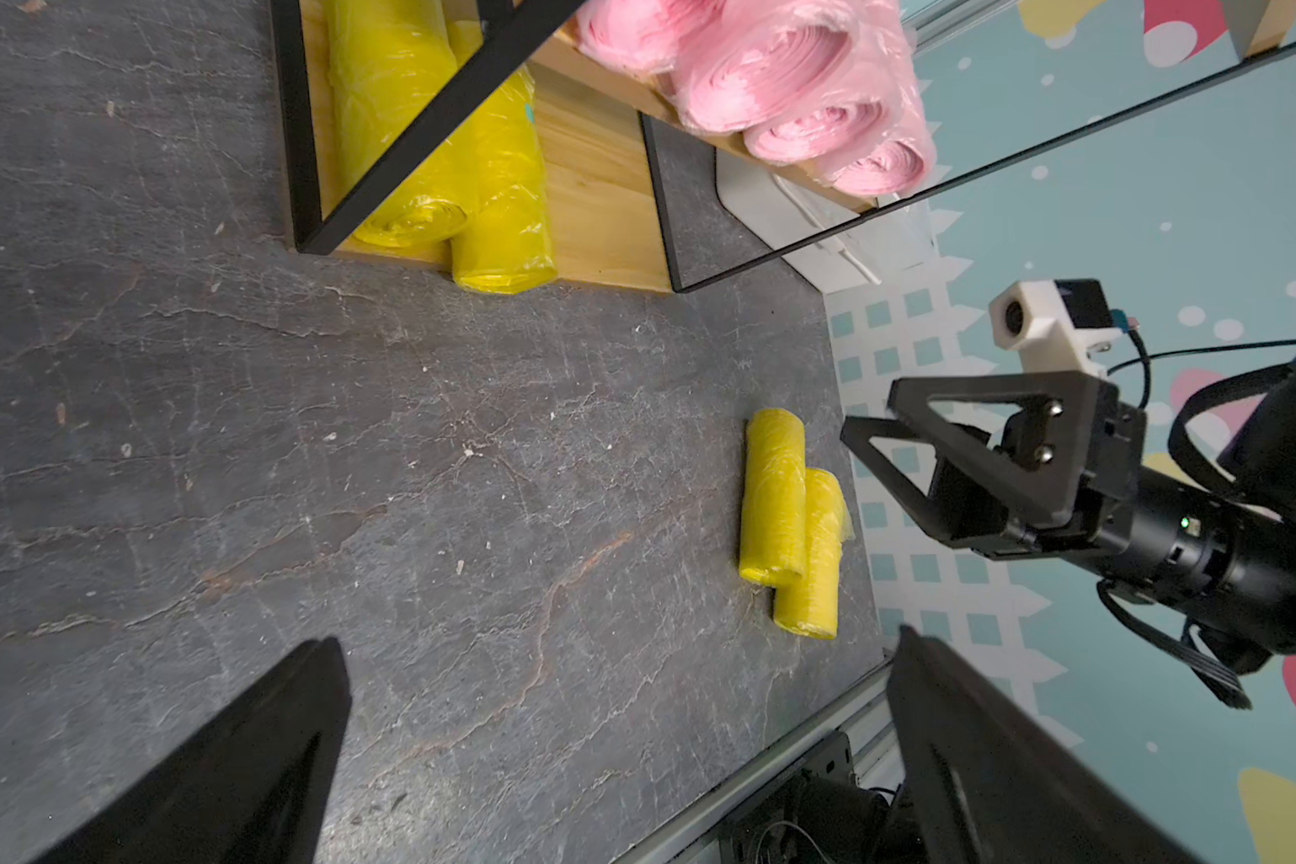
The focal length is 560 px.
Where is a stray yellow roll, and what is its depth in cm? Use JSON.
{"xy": [774, 472], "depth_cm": 46.1}
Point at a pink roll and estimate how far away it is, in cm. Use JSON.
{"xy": [662, 2], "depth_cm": 16.9}
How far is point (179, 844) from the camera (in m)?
0.066
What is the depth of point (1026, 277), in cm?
62.9
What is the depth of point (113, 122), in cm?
22.0
